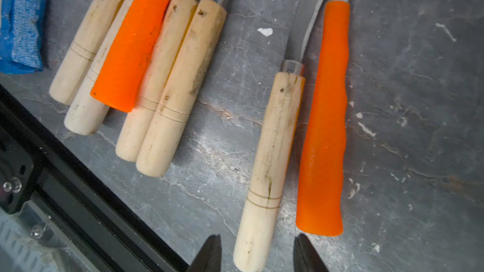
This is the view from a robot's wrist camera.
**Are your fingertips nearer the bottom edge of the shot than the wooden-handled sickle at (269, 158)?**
yes

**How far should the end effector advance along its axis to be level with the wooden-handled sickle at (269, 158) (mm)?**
about 56 mm

